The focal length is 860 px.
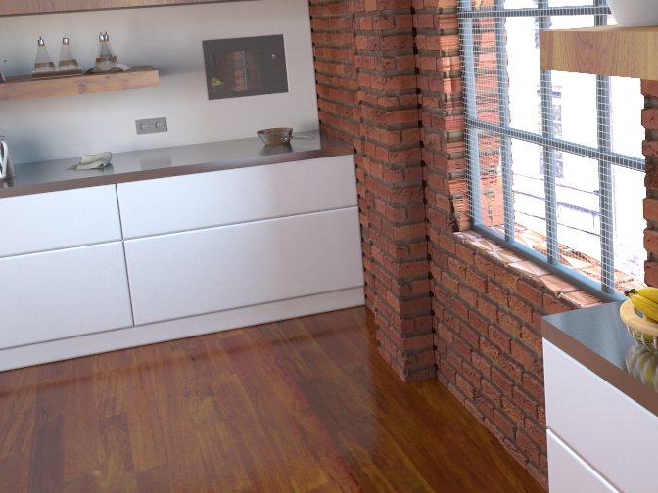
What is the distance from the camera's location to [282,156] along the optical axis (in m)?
4.29

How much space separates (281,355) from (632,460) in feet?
8.55

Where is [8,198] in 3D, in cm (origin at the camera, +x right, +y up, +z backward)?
(-145, 23, -403)

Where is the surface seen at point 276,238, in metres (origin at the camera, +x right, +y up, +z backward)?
(-0.26, 0.05, -4.39)

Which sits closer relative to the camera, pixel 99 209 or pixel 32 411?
pixel 32 411

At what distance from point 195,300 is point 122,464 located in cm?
122

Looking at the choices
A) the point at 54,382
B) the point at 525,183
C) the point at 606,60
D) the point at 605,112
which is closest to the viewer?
the point at 606,60

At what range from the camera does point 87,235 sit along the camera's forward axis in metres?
4.16

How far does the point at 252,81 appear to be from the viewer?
192 inches

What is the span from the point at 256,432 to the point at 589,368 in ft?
6.31

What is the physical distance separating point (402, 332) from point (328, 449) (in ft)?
2.04

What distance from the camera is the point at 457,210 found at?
126 inches

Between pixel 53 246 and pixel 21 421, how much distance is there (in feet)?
2.72

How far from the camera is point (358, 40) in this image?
3.55 meters

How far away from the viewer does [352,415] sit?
343cm

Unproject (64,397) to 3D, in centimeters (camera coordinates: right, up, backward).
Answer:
(-112, -64, -387)

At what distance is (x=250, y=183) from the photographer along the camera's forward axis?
14.1 feet

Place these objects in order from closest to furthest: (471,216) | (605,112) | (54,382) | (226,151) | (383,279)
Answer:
(605,112), (471,216), (383,279), (54,382), (226,151)

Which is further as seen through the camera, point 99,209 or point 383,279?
point 99,209

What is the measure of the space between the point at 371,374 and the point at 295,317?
0.86m

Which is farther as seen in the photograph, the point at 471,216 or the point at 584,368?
the point at 471,216

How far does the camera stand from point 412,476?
2954mm

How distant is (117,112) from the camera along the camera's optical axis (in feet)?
15.6
